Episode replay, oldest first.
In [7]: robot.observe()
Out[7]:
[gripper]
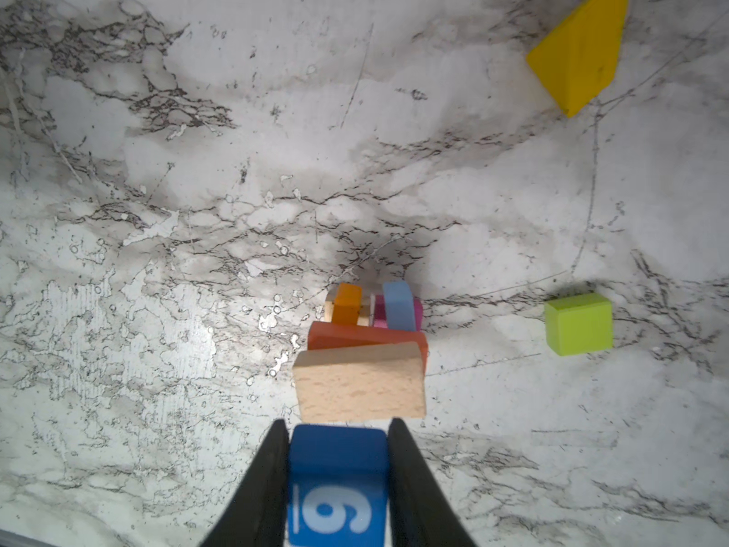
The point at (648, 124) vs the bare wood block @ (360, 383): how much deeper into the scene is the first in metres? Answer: 0.040
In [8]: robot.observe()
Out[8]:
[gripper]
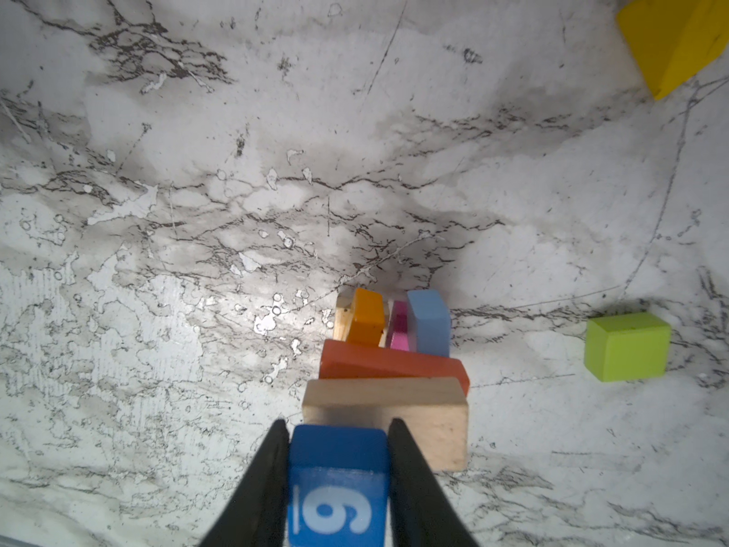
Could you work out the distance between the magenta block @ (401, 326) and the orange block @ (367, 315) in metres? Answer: 0.035
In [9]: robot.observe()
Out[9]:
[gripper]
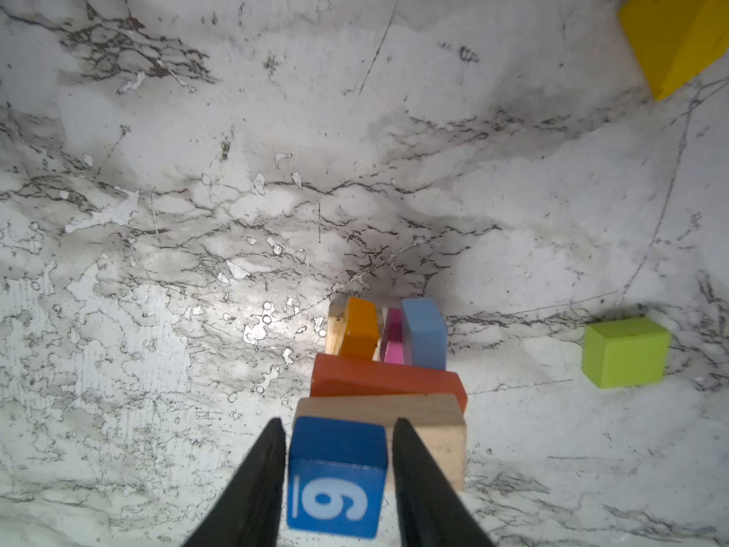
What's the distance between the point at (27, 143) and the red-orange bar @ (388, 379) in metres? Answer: 0.202
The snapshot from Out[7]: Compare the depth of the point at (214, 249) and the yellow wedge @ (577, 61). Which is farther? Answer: point at (214, 249)
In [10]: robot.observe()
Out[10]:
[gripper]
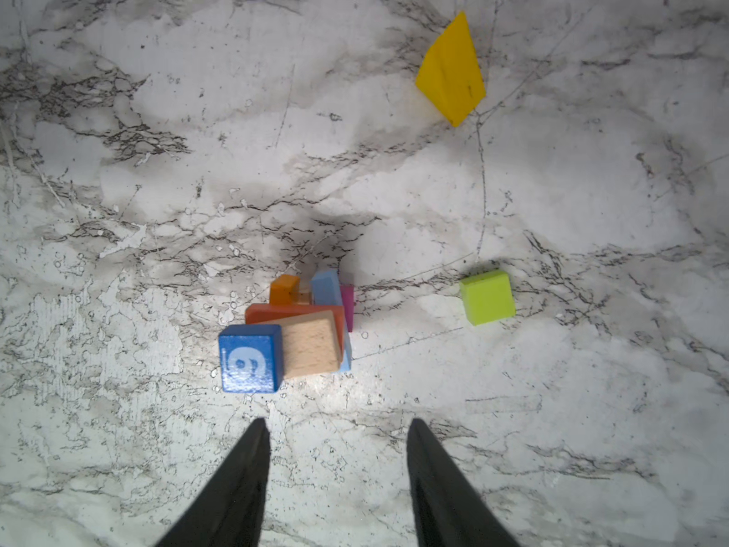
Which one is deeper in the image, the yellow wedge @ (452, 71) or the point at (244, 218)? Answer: point at (244, 218)
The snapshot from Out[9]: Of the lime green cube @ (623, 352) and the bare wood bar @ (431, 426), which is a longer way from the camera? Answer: lime green cube
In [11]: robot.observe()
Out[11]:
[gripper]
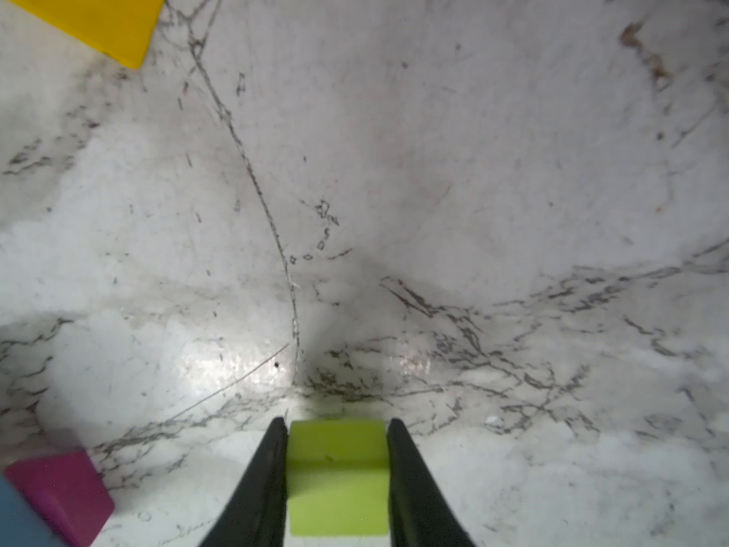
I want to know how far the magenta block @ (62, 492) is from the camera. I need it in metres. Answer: 0.102
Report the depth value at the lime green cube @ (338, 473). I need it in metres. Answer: 0.084
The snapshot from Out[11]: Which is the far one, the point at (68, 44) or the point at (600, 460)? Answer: point at (600, 460)
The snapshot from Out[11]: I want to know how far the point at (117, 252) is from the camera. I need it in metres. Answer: 0.089
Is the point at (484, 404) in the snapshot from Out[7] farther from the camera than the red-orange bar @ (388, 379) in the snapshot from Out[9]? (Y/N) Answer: Y
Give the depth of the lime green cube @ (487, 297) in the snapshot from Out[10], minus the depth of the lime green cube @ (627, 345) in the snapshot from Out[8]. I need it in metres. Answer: 0.053
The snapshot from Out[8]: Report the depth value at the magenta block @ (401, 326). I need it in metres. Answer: 0.165
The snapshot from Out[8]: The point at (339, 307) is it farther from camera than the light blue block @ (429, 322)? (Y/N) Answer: Y
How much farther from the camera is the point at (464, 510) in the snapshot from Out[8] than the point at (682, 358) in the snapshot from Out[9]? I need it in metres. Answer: 0.044
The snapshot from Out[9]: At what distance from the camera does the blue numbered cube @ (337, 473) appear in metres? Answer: 0.091
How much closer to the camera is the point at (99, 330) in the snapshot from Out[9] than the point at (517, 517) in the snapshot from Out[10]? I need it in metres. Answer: 0.101
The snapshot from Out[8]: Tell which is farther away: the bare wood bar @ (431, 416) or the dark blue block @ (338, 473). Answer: bare wood bar
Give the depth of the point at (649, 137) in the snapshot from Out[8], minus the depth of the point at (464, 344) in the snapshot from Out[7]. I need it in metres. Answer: -0.064
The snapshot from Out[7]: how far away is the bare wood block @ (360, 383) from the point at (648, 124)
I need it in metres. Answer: 0.207
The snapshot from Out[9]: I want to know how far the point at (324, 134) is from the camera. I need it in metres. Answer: 0.140
